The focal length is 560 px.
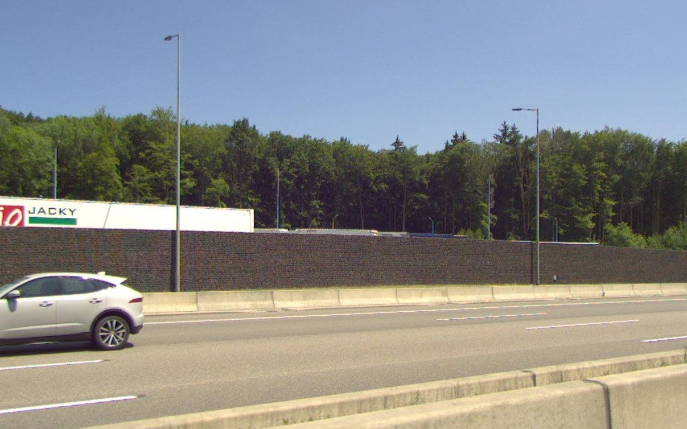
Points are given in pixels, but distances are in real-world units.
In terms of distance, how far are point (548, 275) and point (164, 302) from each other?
115 ft

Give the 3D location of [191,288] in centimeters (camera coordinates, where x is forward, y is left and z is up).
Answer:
(1292, 359, -166)

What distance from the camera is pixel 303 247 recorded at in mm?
30251

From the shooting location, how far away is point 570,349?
1139 cm

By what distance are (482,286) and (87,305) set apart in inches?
982

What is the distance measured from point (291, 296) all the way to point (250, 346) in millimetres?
13943

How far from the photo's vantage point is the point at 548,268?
4173cm

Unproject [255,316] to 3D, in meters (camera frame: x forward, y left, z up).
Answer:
(19.15, 3.07, -3.40)

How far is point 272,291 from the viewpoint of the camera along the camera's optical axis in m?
24.8

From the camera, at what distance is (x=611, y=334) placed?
1420 cm

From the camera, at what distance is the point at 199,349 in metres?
11.1

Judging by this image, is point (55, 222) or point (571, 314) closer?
point (571, 314)

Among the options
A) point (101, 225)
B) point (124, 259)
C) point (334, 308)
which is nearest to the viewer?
point (334, 308)

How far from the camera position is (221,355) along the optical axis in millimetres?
10413

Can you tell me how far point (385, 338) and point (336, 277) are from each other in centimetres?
1815

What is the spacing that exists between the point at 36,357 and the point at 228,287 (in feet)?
57.2

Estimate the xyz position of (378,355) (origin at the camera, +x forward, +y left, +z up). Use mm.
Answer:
(10626, -664, -2583)

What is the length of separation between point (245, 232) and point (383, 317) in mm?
11857

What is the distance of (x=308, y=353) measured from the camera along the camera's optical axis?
35.3ft

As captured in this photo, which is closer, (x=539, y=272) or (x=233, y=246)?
(x=233, y=246)

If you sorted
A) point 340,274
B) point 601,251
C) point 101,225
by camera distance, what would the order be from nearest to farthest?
point 101,225 < point 340,274 < point 601,251

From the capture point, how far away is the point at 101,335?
38.3 ft

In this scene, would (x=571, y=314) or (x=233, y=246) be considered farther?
(x=233, y=246)
